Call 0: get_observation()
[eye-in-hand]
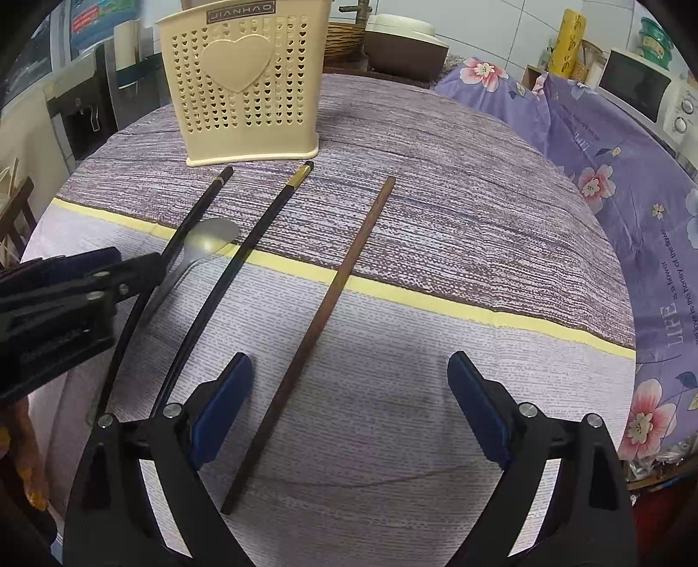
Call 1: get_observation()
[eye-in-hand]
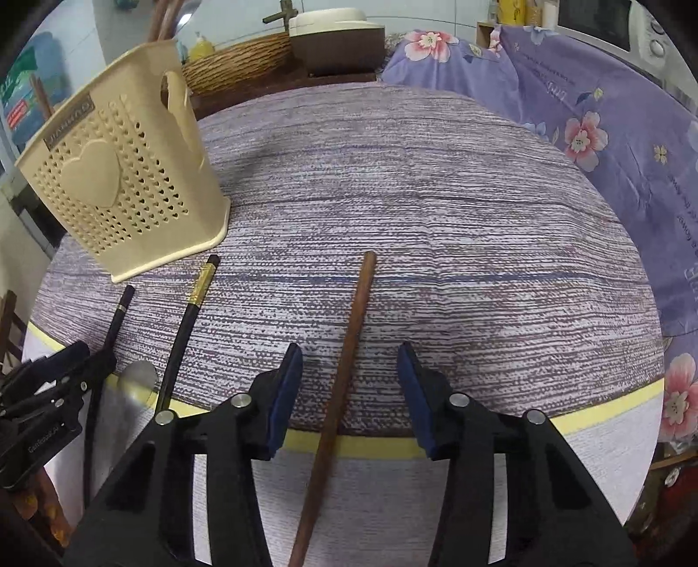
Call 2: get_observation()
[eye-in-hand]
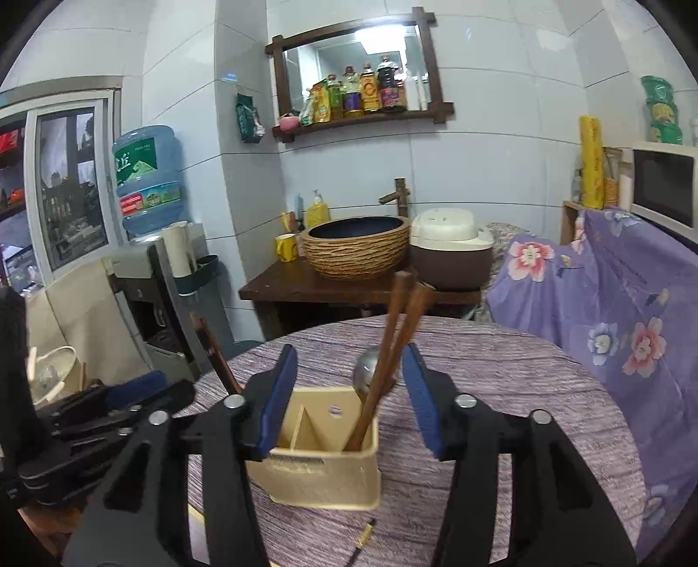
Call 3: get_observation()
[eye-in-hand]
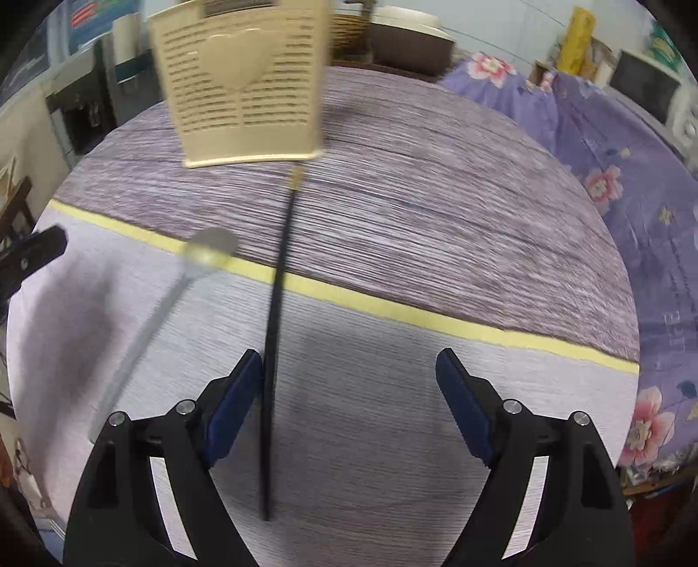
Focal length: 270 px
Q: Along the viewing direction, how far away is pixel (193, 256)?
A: Approx. 0.148 m
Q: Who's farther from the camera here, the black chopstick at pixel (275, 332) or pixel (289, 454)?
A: The black chopstick at pixel (275, 332)
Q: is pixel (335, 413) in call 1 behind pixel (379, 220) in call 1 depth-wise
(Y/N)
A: N
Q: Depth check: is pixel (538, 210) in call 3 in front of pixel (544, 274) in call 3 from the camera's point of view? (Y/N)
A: N
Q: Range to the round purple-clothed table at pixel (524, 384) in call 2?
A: Approx. 0.348 m
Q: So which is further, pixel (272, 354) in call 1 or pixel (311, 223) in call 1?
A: Pixel (311, 223) in call 1
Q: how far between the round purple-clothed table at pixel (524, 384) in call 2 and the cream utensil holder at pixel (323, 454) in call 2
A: Approx. 0.358 m
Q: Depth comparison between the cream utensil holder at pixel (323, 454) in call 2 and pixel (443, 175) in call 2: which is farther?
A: Pixel (443, 175) in call 2
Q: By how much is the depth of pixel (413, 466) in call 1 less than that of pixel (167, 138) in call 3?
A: 0.142 m
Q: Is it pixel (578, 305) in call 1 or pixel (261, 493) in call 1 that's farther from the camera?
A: Pixel (578, 305) in call 1
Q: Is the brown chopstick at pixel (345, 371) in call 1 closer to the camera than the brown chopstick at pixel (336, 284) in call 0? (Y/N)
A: Y
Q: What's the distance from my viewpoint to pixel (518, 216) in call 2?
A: Approx. 0.966 m
